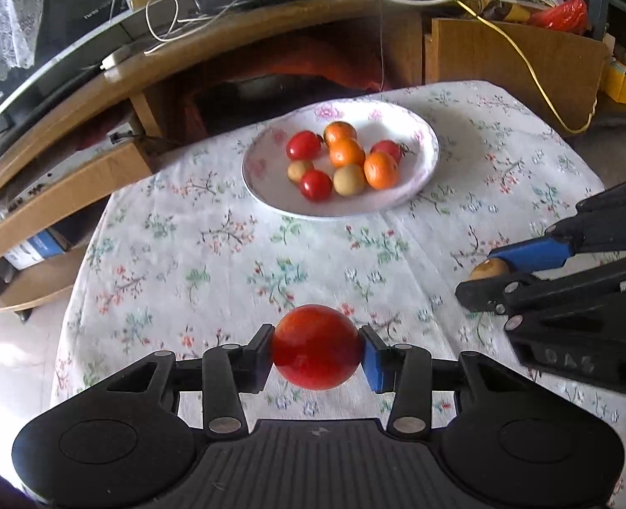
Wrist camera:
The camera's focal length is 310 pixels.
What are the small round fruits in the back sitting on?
A white plate with pink flowers
Is the brown fruit at <489, 268> or the white floral plate at <420, 175> the nearer one?
The brown fruit
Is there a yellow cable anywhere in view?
Yes, a yellow cable hangs down at the upper right.
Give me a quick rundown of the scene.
A black gripper with blue pads is holding a red tomato above a table covered in a floral cloth. A plate of small red, orange and tan fruits sits further back, and a second gripper on the right holds a small tan item. Behind the table there's a wooden stand with cables and assorted clutter.
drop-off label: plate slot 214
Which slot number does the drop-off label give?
The label gives slot 214.
